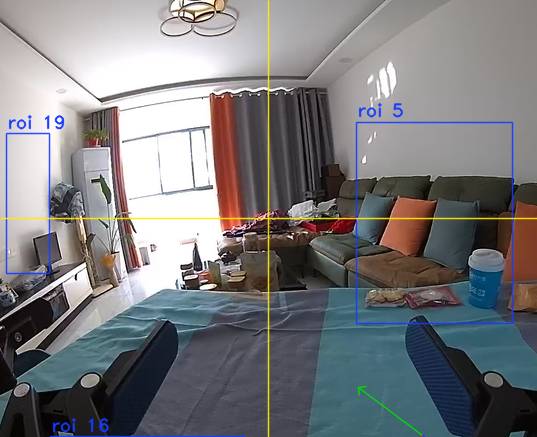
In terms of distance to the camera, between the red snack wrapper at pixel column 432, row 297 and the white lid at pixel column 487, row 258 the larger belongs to the red snack wrapper.
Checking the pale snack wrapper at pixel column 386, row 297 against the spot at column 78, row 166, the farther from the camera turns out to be the spot at column 78, row 166.
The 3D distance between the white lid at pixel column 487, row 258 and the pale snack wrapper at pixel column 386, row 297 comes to 16.5 cm.
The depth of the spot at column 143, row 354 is 7.8 cm.
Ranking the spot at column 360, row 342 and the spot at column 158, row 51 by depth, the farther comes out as the spot at column 158, row 51.
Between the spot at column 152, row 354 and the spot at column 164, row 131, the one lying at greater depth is the spot at column 164, row 131.
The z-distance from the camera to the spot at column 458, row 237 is 127.3 cm.
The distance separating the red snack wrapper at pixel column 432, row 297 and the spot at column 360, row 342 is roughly 15.7 cm.
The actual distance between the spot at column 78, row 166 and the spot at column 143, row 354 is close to 386.1 cm.
